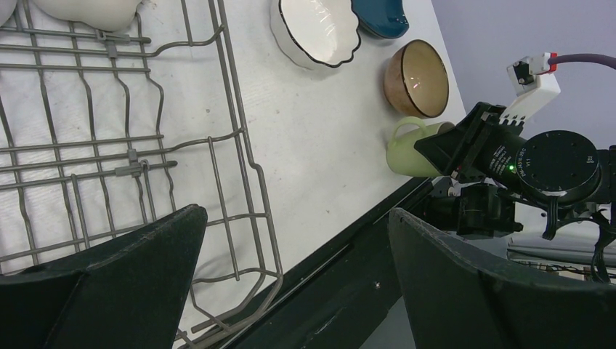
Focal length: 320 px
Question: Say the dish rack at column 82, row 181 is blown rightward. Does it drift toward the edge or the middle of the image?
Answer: the middle

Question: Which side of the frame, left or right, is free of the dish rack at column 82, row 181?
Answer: right

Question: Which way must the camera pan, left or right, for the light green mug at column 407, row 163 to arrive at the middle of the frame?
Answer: right

